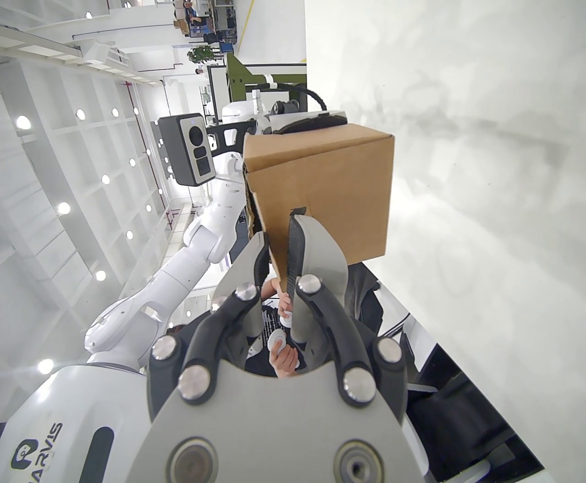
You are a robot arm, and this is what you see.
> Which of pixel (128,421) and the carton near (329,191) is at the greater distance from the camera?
pixel (128,421)
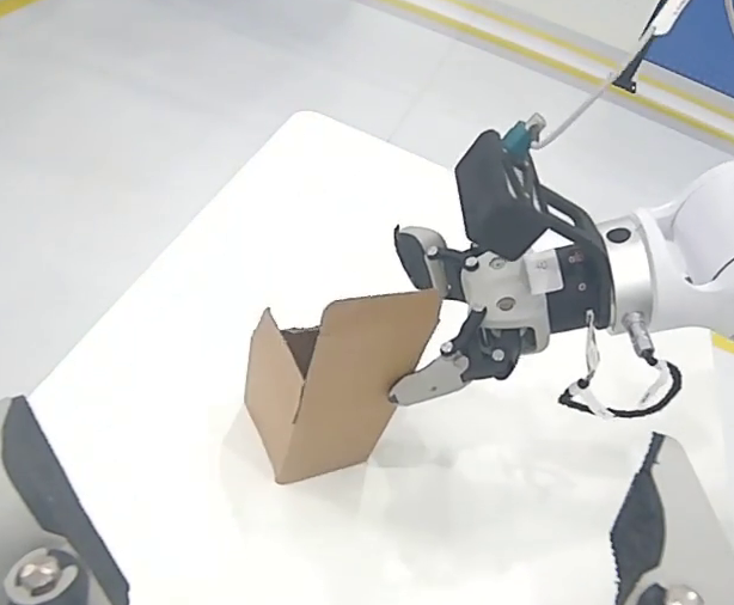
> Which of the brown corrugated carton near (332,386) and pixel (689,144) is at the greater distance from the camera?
pixel (689,144)
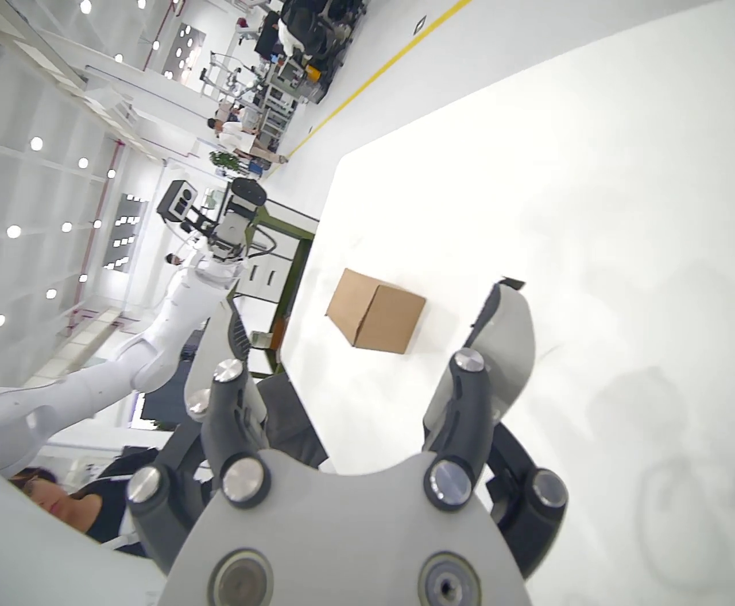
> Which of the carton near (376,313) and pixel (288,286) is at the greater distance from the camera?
pixel (288,286)
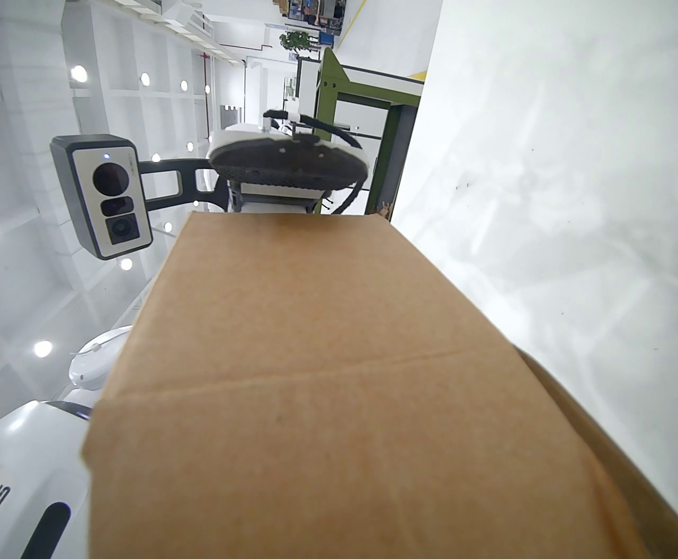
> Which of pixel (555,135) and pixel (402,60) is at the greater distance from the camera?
pixel (402,60)
